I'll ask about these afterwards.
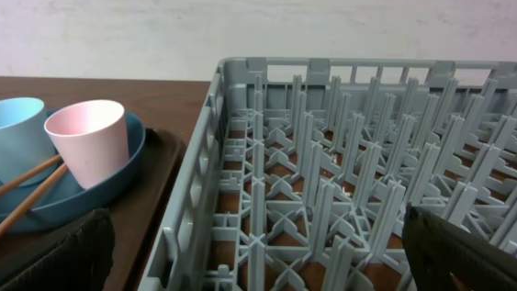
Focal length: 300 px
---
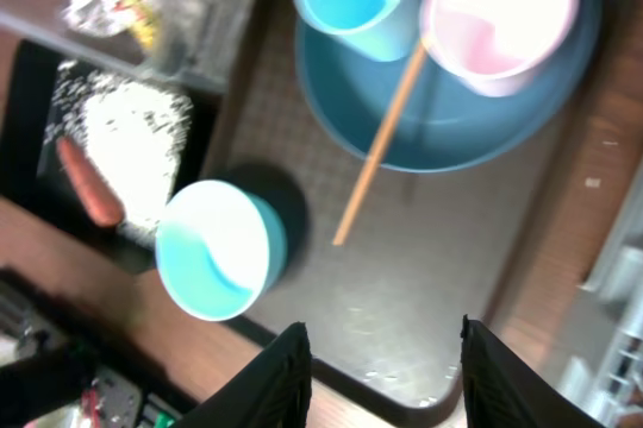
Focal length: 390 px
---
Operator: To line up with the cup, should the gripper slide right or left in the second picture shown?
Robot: Right
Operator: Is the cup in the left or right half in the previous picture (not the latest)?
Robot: Left
